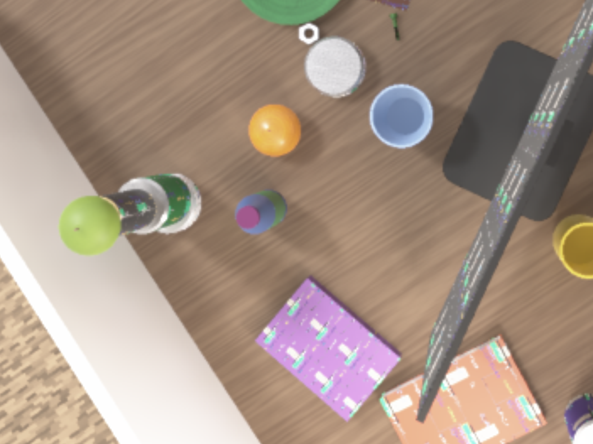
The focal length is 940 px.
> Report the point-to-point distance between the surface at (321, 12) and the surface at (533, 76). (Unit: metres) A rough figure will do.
~0.3 m
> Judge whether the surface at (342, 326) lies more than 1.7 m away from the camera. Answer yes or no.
No
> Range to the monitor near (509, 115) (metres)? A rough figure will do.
~1.3 m
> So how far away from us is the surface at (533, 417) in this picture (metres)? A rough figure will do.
~1.3 m
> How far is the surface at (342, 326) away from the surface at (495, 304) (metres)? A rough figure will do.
~0.2 m
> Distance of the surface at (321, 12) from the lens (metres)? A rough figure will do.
~1.3 m
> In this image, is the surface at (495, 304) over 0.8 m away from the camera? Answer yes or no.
Yes
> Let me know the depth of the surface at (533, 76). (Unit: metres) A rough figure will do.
~1.3 m
